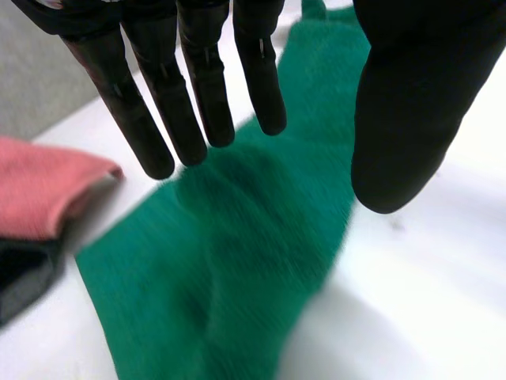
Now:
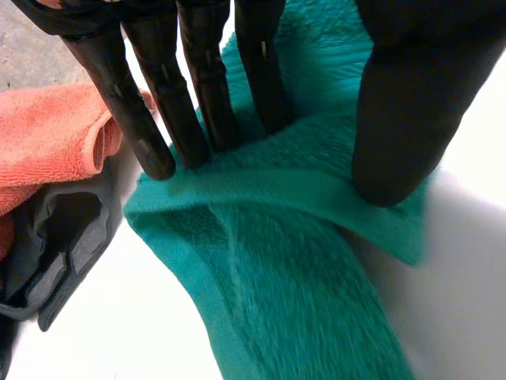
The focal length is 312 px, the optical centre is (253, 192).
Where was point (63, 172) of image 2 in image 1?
[24, 230]
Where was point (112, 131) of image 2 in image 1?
[78, 200]
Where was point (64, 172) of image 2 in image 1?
[25, 229]
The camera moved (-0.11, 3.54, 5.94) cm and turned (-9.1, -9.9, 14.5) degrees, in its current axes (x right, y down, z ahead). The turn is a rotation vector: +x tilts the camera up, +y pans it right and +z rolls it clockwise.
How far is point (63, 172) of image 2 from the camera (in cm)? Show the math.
In image 1: (24, 230)
Lens distortion: small
Corrected for the turn = (24, 230) rotated by (9.1, 9.9, -14.5) degrees = (110, 223)
Disparity in y = 223 - 172 = 51 px
Pixels from centre = 223 - 192 = 31 px
Depth = (focal length * move down - pixels from centre * move ahead) / disparity = (312 * 3.54 - 31 * 5.94) / 51 = (1104.48 - 184.14) / 51 = 920.34 / 51 = 18.0 cm
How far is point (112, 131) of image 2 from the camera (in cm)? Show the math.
In image 1: (78, 200)
Lens distortion: small
Corrected for the turn = (78, 200) rotated by (9.1, 9.9, -14.5) degrees = (144, 186)
Disparity in y = 186 - 131 = 55 px
Pixels from centre = 186 - 192 = -6 px
Depth = (focal length * move down - pixels from centre * move ahead) / disparity = (312 * 3.54 - (-6) * 5.94) / 55 = (1104.48 - (-35.64)) / 55 = 1140.12 / 55 = 20.7 cm
